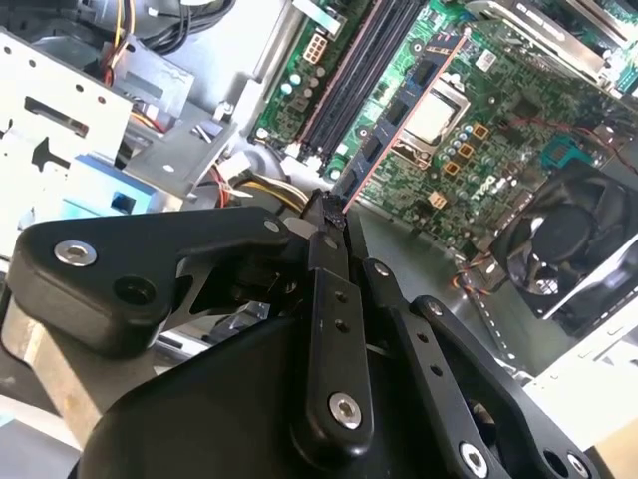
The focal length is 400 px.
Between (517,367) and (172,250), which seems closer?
(172,250)

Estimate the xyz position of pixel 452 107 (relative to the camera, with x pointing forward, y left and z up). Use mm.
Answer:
(316, -108, 106)

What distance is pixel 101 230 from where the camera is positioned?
0.253ft

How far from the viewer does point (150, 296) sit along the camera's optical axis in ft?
0.232

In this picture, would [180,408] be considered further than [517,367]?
No

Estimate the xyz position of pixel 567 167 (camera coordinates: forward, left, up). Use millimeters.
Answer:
(289, -185, 53)

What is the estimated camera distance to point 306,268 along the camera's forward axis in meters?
0.105

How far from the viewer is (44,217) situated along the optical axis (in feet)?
0.693

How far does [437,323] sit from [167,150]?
195mm

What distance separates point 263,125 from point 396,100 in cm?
18.8

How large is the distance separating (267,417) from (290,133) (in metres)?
0.294

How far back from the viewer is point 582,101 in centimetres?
31.6

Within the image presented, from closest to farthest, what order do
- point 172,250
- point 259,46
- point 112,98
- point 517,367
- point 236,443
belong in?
point 236,443
point 172,250
point 112,98
point 517,367
point 259,46

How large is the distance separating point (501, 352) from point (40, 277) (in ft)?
0.941

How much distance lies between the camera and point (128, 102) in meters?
0.180

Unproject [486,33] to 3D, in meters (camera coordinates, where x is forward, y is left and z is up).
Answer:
(0.274, -0.118, 0.144)

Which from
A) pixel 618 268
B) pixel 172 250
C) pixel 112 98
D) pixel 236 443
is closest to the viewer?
pixel 236 443

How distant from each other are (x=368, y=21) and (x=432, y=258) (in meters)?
0.202

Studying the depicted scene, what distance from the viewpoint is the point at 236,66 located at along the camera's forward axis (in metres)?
0.323

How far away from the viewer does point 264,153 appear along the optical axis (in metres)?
0.351

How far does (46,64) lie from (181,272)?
0.150 meters

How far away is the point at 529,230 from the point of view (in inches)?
11.71

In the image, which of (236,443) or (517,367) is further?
(517,367)
